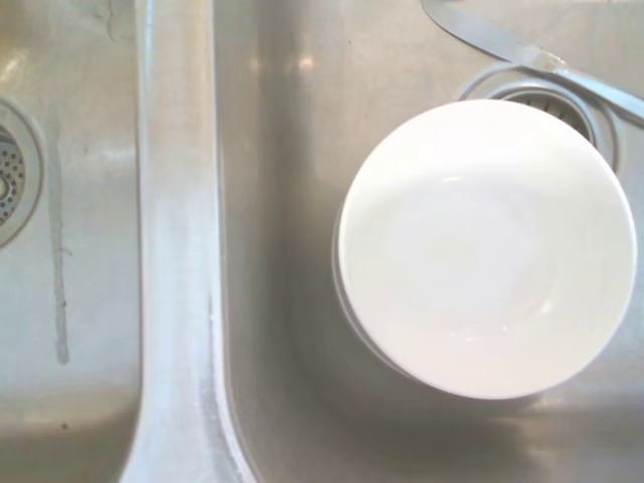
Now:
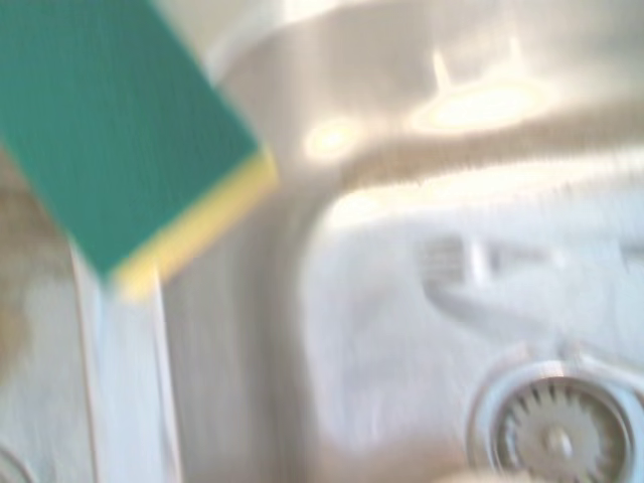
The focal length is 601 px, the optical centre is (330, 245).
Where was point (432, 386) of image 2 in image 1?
[422, 91]
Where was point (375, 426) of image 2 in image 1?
[368, 123]
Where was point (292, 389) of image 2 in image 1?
[294, 85]
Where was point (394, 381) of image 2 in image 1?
[388, 85]
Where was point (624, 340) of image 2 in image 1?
[599, 61]
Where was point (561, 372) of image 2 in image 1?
[540, 86]
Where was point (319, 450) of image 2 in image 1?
[315, 141]
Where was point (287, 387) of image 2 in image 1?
[289, 83]
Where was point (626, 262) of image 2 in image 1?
out of view
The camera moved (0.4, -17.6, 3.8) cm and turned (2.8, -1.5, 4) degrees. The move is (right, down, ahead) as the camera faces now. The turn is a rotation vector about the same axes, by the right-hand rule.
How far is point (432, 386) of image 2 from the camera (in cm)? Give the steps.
Match in image 1: (422, 91)
Lens distortion: small
Without the rotation = (422, 91) rotated by (-2.8, 1.5, -4) degrees = (427, 115)
Parallax in y = 115 - 386 = -271 px
Pixels from centre = 115 - 245 = -130 px
Depth = (focal length * move down - pixels from centre * move ahead) / parallax = (601 * (-17.6) - (-130) * 3.8) / (-271) = (-10577.6 - (-494)) / (-271) = -10083.6 / (-271) = 37.2 cm
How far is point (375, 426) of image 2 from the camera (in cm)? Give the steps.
Match in image 1: (368, 123)
Lens distortion: small
Without the rotation = (368, 123) rotated by (-2.8, 1.5, -4) degrees = (376, 150)
Parallax in y = 150 - 426 = -276 px
Pixels from centre = 150 - 245 = -95 px
Depth = (focal length * move down - pixels from centre * move ahead) / parallax = (601 * (-17.6) - (-95) * 3.8) / (-276) = (-10577.6 - (-361)) / (-276) = -10216.6 / (-276) = 37.0 cm
